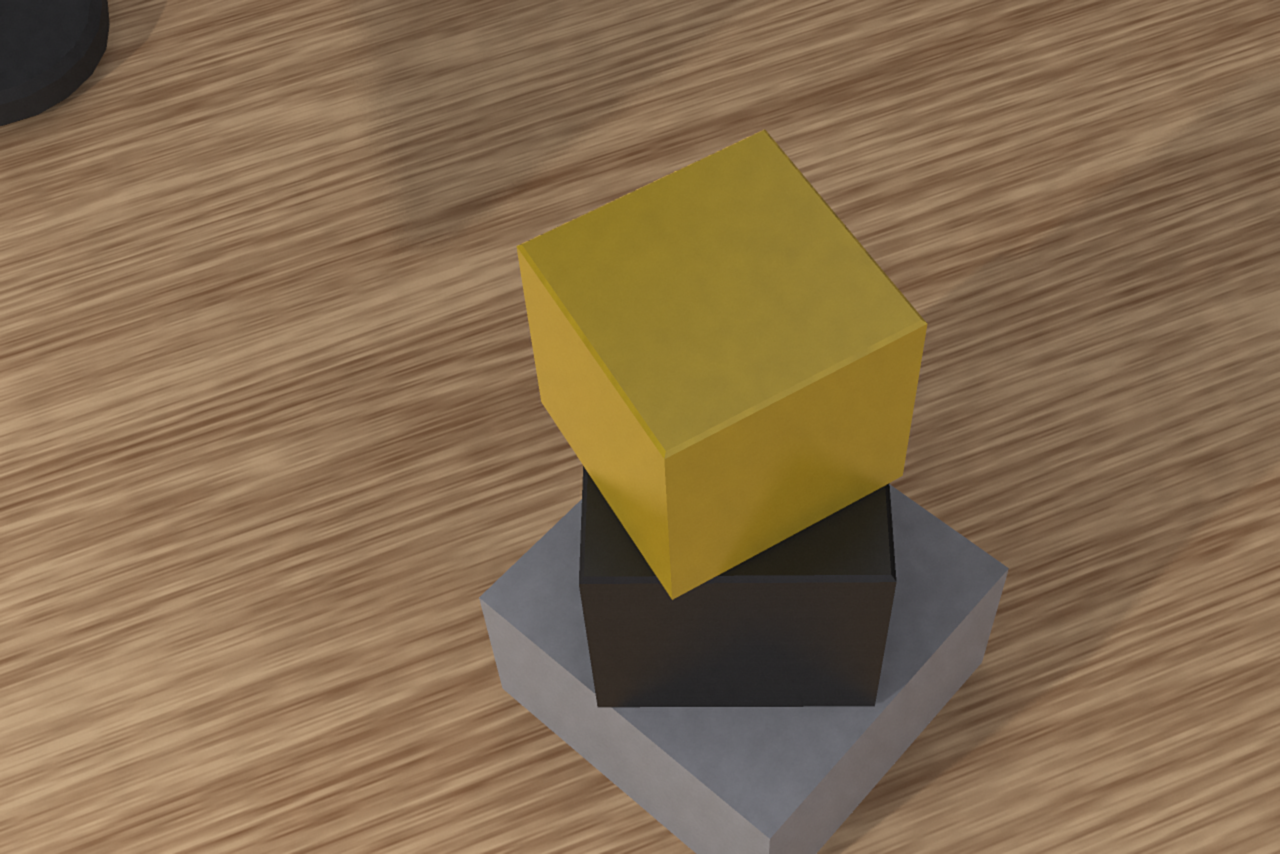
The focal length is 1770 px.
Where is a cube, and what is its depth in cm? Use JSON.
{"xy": [722, 358], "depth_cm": 21.3}
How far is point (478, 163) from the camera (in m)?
0.385
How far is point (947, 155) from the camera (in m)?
0.380
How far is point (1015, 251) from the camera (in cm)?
36.6
